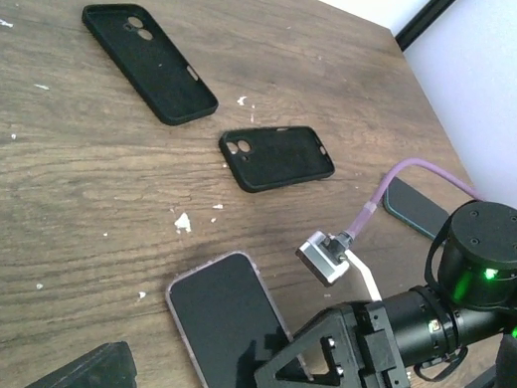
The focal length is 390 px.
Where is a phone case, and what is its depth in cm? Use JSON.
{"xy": [125, 30], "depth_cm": 41.5}
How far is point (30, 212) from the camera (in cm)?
28.5
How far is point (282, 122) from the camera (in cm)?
50.8
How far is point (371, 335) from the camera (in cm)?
26.9
